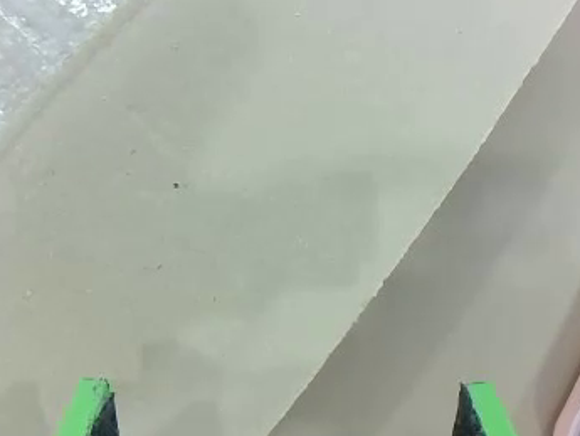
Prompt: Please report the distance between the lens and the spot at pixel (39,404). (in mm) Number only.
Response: 155

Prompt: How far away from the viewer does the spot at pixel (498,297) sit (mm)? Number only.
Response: 263

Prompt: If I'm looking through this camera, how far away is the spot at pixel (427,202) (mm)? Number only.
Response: 216

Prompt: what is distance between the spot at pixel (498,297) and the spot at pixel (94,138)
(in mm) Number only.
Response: 192

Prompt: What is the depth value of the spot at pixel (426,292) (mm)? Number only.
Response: 257

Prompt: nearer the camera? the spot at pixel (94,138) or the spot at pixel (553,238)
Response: spot at pixel (94,138)

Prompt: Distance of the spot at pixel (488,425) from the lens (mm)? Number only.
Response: 112

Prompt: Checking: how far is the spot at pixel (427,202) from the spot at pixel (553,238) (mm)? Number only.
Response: 95

